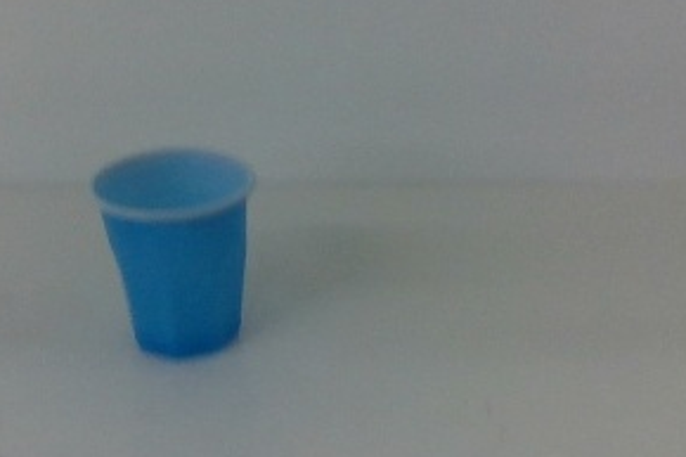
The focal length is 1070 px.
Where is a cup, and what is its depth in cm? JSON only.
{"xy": [169, 192], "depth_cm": 48.9}
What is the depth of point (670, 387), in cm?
45.0
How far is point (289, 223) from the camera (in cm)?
61.1
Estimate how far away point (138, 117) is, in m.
0.638
